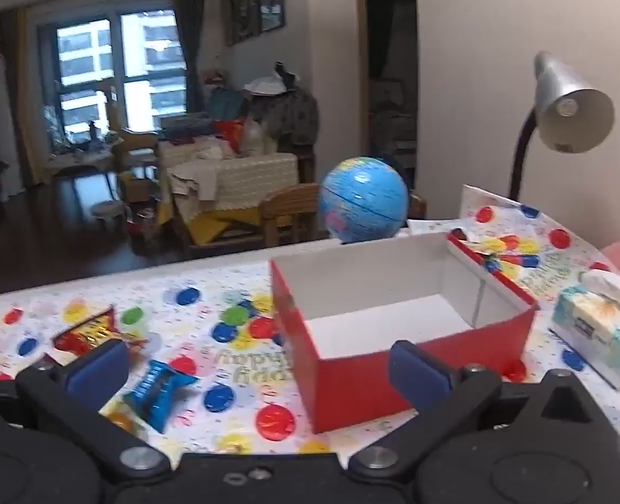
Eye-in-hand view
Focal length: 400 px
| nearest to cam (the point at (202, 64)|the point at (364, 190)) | point at (364, 190) |
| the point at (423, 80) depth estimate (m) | 1.24 |
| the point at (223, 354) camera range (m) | 0.51 |
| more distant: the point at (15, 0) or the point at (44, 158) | point at (44, 158) |
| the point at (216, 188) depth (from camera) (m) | 2.04 |
